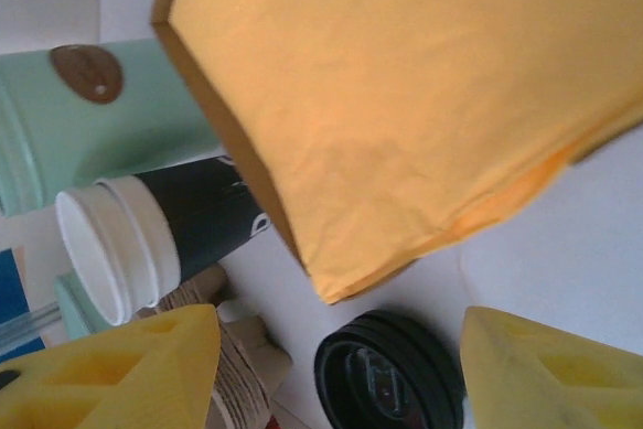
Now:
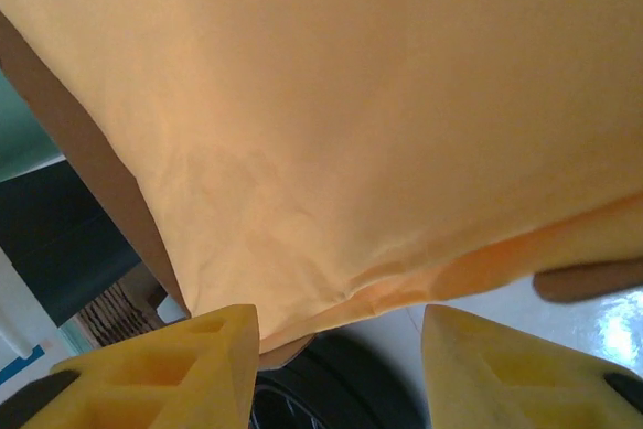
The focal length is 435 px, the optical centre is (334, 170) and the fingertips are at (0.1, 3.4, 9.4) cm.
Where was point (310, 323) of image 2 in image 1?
[413, 252]
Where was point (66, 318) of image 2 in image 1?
[194, 274]
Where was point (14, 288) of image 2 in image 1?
[168, 242]
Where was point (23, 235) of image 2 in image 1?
[177, 205]
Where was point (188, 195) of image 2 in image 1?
[321, 176]
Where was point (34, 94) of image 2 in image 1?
[207, 105]
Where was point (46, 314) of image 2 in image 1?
[180, 270]
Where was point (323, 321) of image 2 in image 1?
[423, 249]
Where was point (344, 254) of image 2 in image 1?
[446, 197]
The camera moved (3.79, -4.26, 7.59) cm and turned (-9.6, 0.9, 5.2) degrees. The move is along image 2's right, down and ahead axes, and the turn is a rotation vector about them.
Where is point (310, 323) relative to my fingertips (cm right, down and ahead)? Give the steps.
In image 1: (413, 252)
Lens distortion: small
Corrected for the turn = (413, 252) rotated by (9.6, -0.9, -5.2) degrees = (408, 171)
Parallax in y = 171 - 323 = -152 px
Pixels from centre = 171 - 170 = 1 px
Depth = (focal length * move down - pixels from centre * move ahead) / parallax = (435 * (-4.26) - 1 * 7.59) / (-152) = (-1853.1 - 7.59) / (-152) = -1860.69 / (-152) = 12.2 cm
Right of the camera = (x - centre x) * depth / focal length = (310 - 334) * 12.2 / 435 = -0.7 cm
Down from the camera = (y - centre y) * depth / focal length = (323 - 170) * 12.2 / 435 = 4.3 cm
From the fingertips = (right, down, depth) - fingertips = (-0.7, 4.3, 12.2) - (0.1, 3.4, 9.4) = (-0.8, 0.9, 2.8) cm
Between the fingers? no
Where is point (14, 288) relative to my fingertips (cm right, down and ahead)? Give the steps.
In image 1: (168, 242)
Lens distortion: small
Corrected for the turn = (168, 242) rotated by (9.6, -0.9, -5.2) degrees = (167, 184)
Parallax in x = 167 - 14 = 153 px
Pixels from centre = 167 - 334 = -167 px
Depth = (focal length * move right - pixels from centre * move ahead) / parallax = (435 * 3.79 - (-167) * 7.59) / 153 = (1648.65 - (-1267.53)) / 153 = 2916.18 / 153 = 19.1 cm
Right of the camera ~ -14.2 cm
Down from the camera ~ 5.2 cm
From the fingertips = (right, down, depth) - fingertips = (-14.2, 5.2, 19.1) - (0.1, 3.4, 9.4) = (-14.3, 1.8, 9.7) cm
Between the fingers? no
